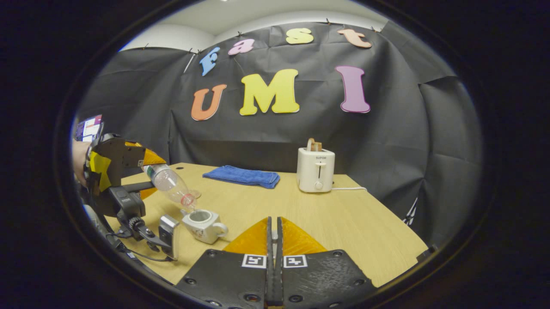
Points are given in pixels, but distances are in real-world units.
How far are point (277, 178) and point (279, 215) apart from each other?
0.975ft

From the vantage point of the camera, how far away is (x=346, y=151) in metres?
0.625

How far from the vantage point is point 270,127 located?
0.725m

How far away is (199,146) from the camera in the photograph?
87.2 cm

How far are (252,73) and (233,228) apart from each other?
92.6cm

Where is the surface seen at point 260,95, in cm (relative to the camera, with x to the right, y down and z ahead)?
(-9.5, -41.3, 71.7)

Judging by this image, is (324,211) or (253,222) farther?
(324,211)

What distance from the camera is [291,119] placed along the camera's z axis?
2.224 feet

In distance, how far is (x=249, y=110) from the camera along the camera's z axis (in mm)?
751

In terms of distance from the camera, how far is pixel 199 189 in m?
0.461

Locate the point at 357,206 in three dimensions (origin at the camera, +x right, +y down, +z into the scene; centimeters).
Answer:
(24.8, 16.8, 34.3)

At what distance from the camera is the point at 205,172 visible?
698 mm

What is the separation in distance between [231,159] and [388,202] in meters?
0.988

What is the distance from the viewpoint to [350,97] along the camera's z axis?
526 millimetres

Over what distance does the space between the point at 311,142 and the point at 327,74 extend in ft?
1.465

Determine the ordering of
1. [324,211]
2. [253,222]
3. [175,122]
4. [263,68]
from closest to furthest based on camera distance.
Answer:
[253,222] < [324,211] < [263,68] < [175,122]

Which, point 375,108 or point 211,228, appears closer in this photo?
point 211,228

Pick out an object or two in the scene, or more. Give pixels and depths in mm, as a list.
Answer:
- white toaster (316, 170): 455 mm
- folded blue cloth (242, 176): 610 mm
